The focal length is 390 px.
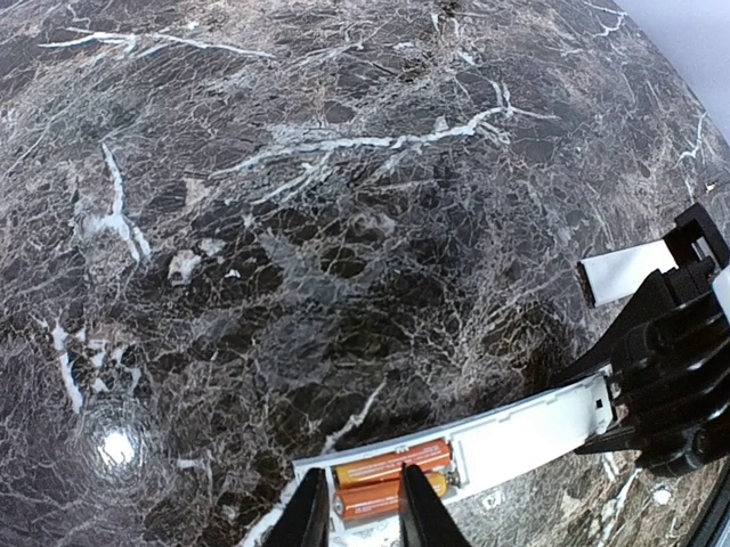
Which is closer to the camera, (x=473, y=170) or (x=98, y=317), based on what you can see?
(x=98, y=317)

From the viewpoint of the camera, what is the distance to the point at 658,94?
1.002 feet

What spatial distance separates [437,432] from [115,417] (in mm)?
129

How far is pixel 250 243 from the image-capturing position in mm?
166

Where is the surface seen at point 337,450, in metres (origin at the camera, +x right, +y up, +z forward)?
(-0.007, -0.071, 0.148)

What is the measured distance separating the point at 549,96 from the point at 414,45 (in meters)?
0.107

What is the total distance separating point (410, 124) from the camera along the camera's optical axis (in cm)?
20.4

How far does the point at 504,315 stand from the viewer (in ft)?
0.597

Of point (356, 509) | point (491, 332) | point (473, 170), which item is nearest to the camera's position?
point (356, 509)

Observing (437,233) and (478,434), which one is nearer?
(478,434)

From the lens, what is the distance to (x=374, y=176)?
189 mm

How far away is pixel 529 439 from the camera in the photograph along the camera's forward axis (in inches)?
5.56

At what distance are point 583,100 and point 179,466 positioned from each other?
0.353m

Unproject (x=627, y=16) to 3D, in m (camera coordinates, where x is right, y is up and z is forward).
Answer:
(0.375, 0.356, 0.364)

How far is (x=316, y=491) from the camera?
7.8cm

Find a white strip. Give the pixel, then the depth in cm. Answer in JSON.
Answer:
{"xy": [627, 274], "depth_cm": 20.8}

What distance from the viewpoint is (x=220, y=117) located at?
0.181 m

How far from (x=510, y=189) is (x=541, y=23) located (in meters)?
0.215
